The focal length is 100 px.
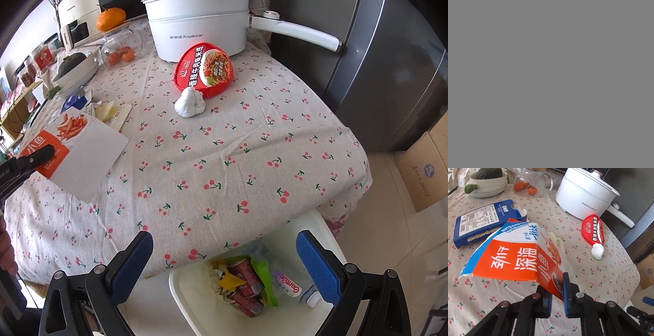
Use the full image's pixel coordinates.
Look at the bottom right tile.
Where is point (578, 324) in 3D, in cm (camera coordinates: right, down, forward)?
(5.0, 14.0, 15.7)

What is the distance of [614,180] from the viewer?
0.504 meters

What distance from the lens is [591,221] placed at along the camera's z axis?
323 mm

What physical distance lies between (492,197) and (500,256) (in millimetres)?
327

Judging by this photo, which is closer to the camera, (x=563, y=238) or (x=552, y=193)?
(x=563, y=238)

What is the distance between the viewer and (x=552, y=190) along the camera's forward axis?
0.464 metres

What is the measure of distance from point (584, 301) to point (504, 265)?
0.067 metres

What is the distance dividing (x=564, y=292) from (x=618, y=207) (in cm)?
47.3

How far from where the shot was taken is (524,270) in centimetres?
7.1

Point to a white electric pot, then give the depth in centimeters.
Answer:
(583,196), 29.0 centimeters

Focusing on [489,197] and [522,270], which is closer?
[522,270]

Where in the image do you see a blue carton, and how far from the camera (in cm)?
(486,222), 17.2 cm

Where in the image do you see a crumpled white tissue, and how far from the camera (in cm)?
[597, 251], 27.2 cm

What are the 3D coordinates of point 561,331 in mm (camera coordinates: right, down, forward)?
(15, 140, 141)

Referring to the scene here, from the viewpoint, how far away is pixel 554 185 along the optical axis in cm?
46.0

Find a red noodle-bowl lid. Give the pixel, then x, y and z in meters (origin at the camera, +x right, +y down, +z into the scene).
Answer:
(593,230), at (0.138, -0.070, 0.314)

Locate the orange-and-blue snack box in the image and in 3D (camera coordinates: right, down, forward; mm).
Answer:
[515,259], at (-28, 6, 78)

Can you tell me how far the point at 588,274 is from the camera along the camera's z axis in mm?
242

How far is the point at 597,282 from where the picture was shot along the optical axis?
0.770 feet

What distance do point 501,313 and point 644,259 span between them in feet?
4.146

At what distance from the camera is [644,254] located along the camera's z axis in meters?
0.806

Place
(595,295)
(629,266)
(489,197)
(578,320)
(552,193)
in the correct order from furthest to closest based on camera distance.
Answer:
(552,193) > (629,266) > (489,197) > (595,295) > (578,320)
